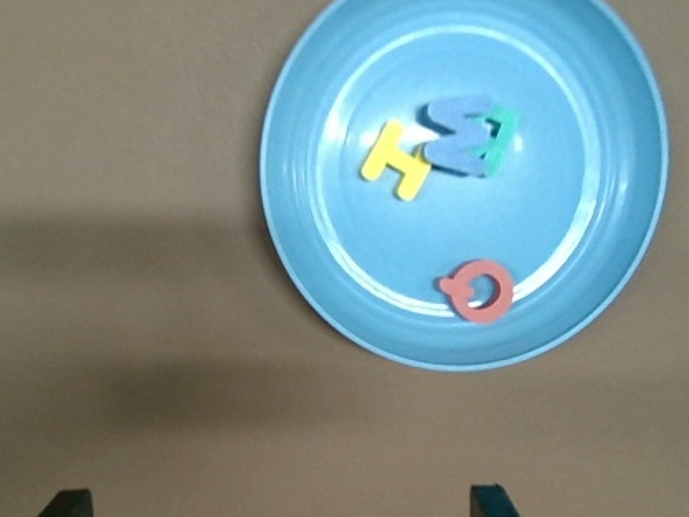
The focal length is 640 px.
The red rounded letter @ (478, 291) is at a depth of 32.8 centimeters.
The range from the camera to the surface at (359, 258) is 32.1 centimeters.
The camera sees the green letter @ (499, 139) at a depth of 31.8 centimeters.
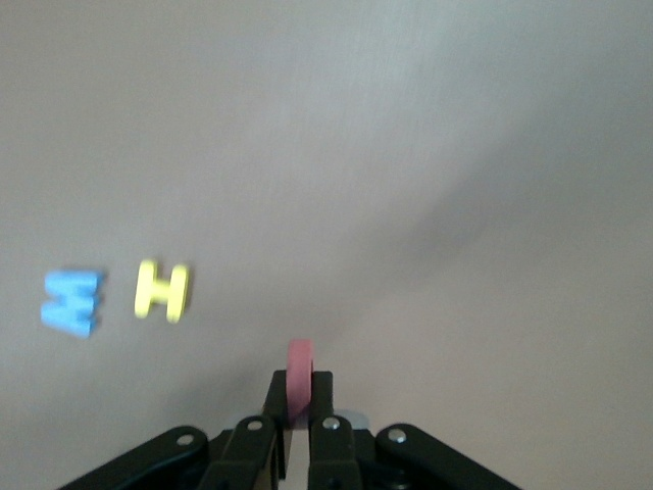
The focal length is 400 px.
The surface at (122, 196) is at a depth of 24.7 centimeters.
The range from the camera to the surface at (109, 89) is 24.0 centimeters.
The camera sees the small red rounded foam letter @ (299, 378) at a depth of 14.0 centimeters.
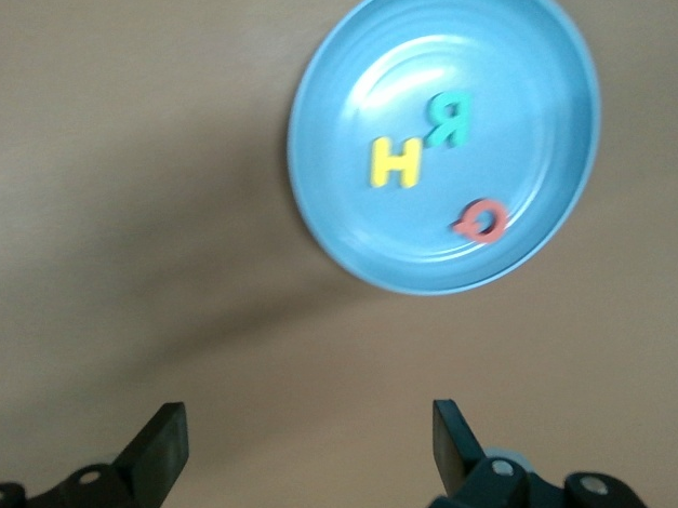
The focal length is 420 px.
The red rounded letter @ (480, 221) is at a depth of 30.0 centimeters.
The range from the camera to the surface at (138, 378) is 31.9 centimeters.
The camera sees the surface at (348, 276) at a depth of 30.9 centimeters.
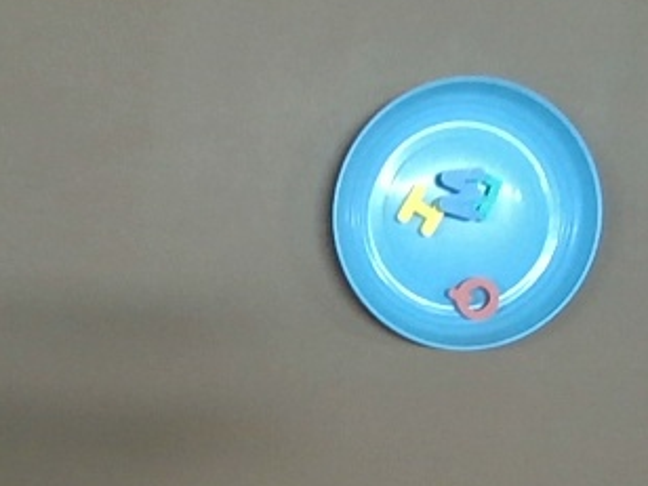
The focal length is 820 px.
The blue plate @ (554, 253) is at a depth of 61.6 centimeters.
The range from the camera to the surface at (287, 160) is 61.0 centimeters.
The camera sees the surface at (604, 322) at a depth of 63.0 centimeters.
